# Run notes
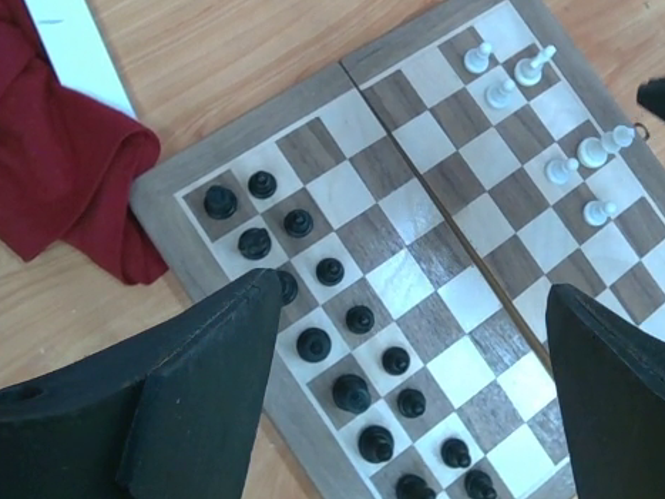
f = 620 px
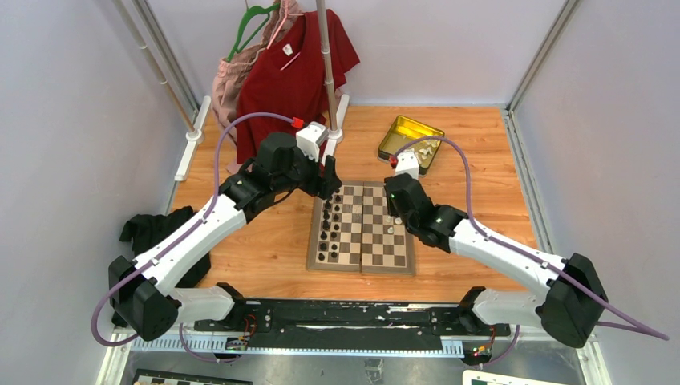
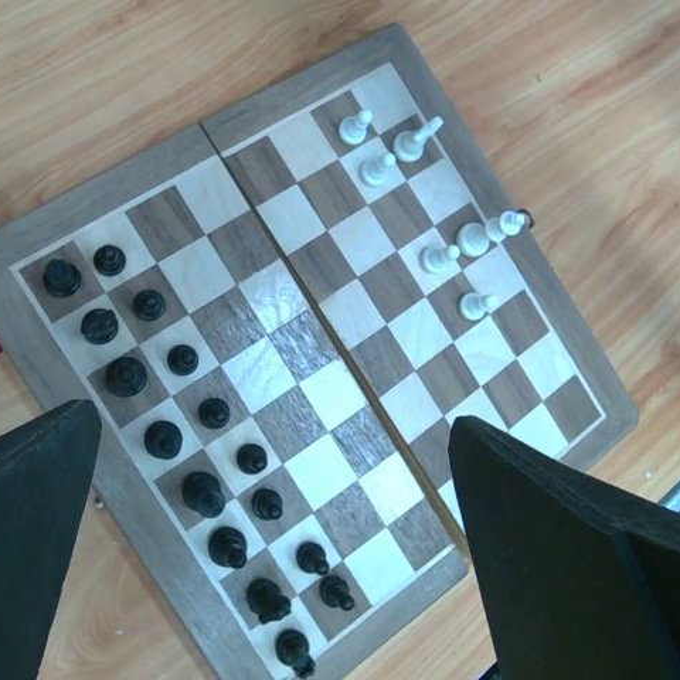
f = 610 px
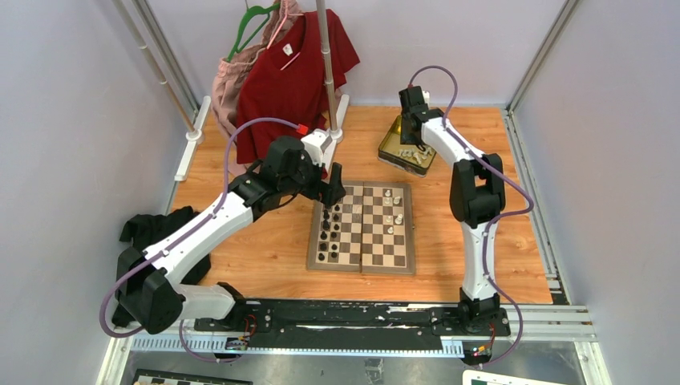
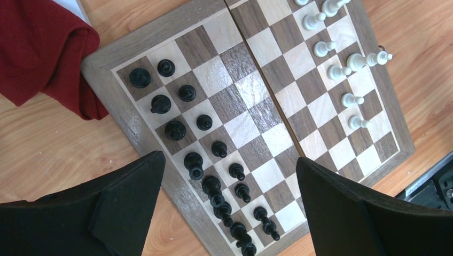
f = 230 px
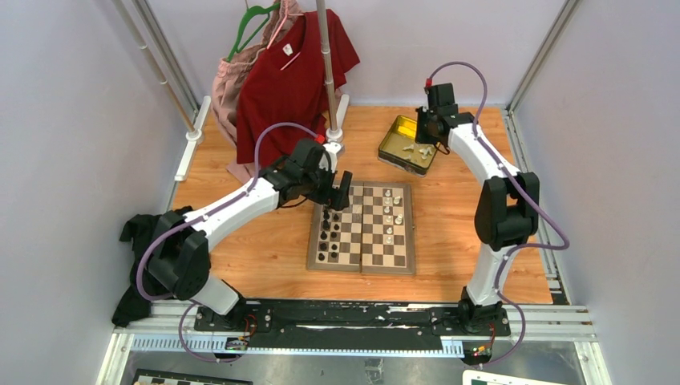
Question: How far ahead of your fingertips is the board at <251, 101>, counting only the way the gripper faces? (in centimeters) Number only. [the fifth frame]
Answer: 9.3

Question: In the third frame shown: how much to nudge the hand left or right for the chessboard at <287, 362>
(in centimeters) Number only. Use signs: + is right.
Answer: +0.5

